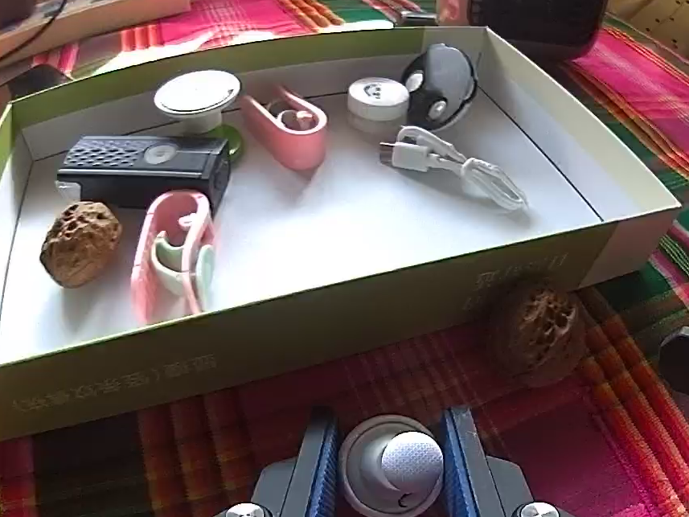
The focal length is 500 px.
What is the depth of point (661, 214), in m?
0.15
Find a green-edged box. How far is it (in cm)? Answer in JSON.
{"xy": [228, 368], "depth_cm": 12.2}
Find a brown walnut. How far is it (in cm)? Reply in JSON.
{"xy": [535, 325], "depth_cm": 12.6}
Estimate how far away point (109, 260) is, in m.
0.15
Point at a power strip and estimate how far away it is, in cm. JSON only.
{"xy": [66, 14], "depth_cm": 27.1}
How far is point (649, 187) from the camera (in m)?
0.16
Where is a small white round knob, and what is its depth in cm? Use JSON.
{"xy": [391, 468], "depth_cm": 9.4}
